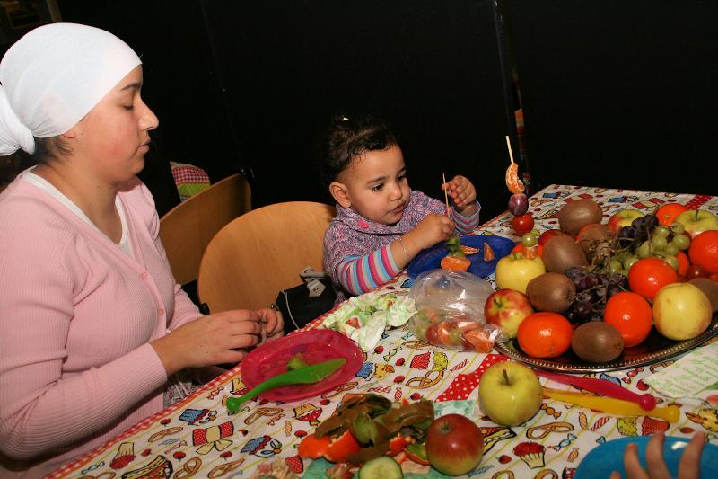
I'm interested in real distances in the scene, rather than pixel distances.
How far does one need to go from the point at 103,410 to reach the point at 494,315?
86 centimetres

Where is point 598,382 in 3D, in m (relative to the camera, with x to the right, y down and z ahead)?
(0.42, 0.25, 1.12)

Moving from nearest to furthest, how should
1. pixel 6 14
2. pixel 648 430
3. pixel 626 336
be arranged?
pixel 648 430 < pixel 626 336 < pixel 6 14

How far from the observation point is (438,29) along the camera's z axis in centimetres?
319

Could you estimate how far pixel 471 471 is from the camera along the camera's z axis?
3.28 feet

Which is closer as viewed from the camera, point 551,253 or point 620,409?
point 620,409

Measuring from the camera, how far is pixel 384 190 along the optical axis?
6.74 feet

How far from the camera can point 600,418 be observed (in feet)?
3.48

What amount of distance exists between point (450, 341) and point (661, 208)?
2.20 feet

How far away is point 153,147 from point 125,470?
5.30 ft

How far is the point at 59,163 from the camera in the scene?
60.4 inches

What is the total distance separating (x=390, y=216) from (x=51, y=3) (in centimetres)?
513

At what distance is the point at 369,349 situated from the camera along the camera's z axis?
143cm

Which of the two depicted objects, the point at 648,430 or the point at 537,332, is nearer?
the point at 648,430

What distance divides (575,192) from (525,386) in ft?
3.88

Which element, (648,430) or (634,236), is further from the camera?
(634,236)

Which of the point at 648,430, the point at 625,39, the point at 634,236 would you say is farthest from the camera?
the point at 625,39

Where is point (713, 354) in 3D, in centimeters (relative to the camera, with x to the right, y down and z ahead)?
(63, 21, 113)

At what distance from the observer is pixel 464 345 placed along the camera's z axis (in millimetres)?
1345

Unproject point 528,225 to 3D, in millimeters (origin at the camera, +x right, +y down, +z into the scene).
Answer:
(457, -39, 1713)

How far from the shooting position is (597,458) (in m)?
0.94

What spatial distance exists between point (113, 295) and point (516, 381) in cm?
97

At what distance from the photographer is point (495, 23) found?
301 centimetres
